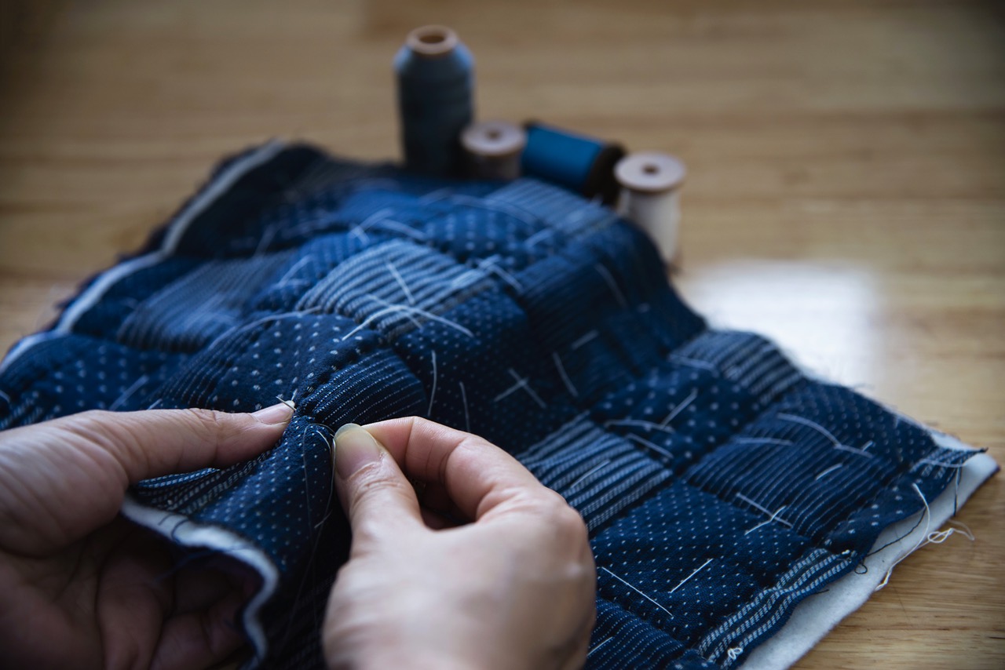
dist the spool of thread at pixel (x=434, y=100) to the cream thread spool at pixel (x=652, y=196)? 11.4 centimetres
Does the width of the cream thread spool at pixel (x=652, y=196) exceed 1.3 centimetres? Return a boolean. True
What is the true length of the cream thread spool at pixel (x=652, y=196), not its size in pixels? 5.2 centimetres
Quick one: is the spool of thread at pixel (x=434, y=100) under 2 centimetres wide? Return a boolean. False
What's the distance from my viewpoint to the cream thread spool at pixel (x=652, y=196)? 62.1 centimetres
